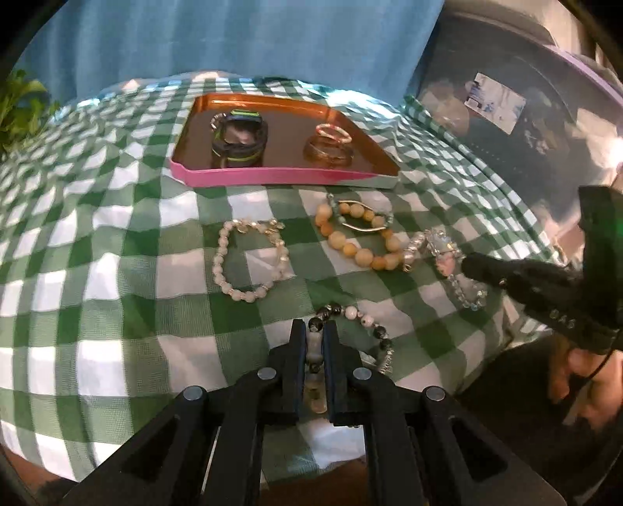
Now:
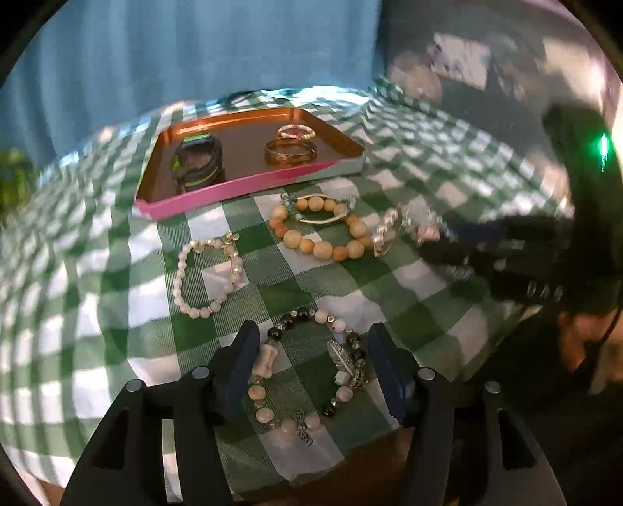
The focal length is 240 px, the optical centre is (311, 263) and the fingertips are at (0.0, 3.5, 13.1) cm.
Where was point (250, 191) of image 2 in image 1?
[292, 182]
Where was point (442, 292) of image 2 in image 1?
[454, 314]
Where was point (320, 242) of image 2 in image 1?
[361, 249]
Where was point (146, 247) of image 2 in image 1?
[180, 214]
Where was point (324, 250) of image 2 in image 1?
[365, 257]
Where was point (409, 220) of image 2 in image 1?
[433, 245]
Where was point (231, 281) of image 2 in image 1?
[278, 269]
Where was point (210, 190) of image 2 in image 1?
[254, 172]
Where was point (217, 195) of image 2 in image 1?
[260, 178]
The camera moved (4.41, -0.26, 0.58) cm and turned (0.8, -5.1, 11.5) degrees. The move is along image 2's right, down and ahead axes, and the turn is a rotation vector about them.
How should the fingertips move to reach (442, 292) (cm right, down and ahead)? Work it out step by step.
In image 1: (454, 314)
Lens distortion: too large to triangulate
Depth ≈ 14.8 cm
Right of the camera ≈ 9.0 cm
Down from the camera ≈ 2.0 cm
Offset = (right, down, depth) - fingertips = (9.0, 2.0, 14.8) - (0.0, 3.5, 13.1) = (9.0, -1.5, 1.7) cm
Between the fingers? no
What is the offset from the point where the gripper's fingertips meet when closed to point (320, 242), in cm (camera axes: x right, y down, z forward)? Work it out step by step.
In image 1: (361, 249)
Lens distortion: small
Corrected for the turn = (361, 249) rotated by (-0.8, 5.1, -11.5) degrees = (380, 240)
Shift in x = 380 - 320 = 60 px
Pixels from centre = 380 - 311 = 69 px
Depth = (focal length × move right - pixels from centre × move ahead) / shift = (240 × 4.41 - 69 × 0.58) / 60 = (1058.4 - 40.02) / 60 = 1018.38 / 60 = 17.0 cm
Right of the camera = (x - centre x) × depth / focal length = (320 - 311) × 17.0 / 240 = 0.6 cm
Down from the camera = (y - centre y) × depth / focal length = (242 - 263) × 17.0 / 240 = -1.5 cm
Offset = (right, down, depth) - fingertips = (0.6, -1.5, 17.0) - (0.0, 3.5, 13.1) = (0.6, -5.0, 3.9) cm
Between the fingers? no
